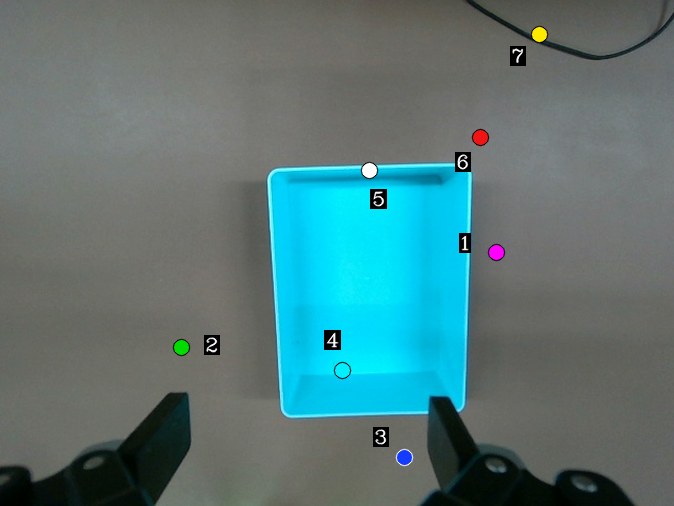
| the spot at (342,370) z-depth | 62.7 cm. |
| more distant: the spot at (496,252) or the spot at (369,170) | The spot at (496,252). |
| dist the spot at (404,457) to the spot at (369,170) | 46.1 cm. |
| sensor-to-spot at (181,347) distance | 62.2 cm. |
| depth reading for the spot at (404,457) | 65.2 cm. |
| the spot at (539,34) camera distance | 55.1 cm. |
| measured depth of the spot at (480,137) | 57.3 cm. |
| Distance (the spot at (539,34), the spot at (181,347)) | 68.2 cm. |
